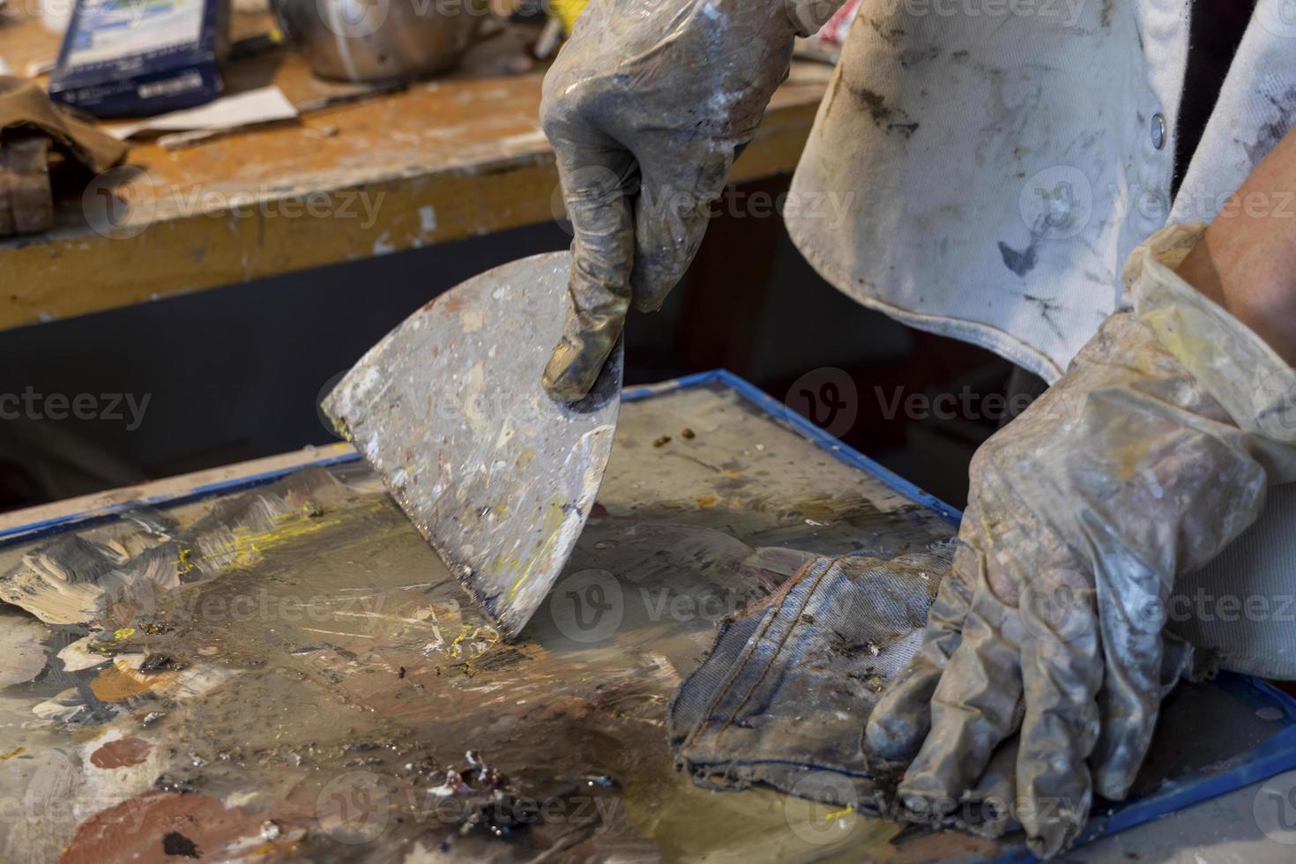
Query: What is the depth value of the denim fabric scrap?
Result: About 0.609 metres.
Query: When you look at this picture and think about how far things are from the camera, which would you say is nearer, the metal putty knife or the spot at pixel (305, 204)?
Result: The metal putty knife.
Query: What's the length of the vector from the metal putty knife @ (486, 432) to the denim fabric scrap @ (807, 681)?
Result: About 0.164 metres.
